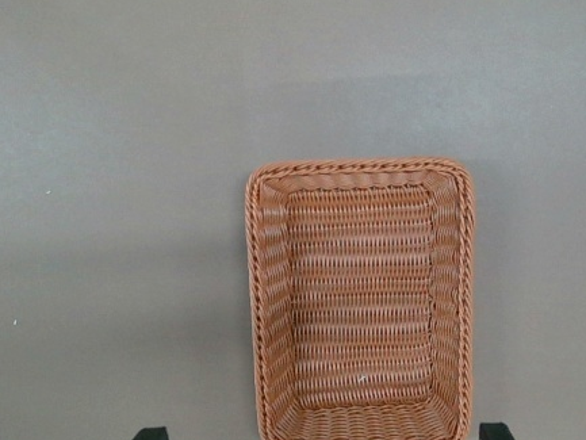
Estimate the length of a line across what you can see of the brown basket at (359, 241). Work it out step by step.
Physical span ≈ 23.9 cm
Edges: (252, 311), (470, 304)
Span in pixels = √((470 − 252)² + (311 − 304)²) = 218 px
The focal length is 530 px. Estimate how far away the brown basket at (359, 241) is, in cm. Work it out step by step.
Distance = focal length × physical span / span in pixels = 530 × 23.9 / 218 = 58.1 cm
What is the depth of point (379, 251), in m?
0.618
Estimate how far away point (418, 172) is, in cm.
56.7
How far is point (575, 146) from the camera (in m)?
0.598
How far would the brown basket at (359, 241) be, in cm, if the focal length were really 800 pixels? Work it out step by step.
Distance = focal length × physical span / span in pixels = 800 × 23.9 / 218 = 87.7 cm
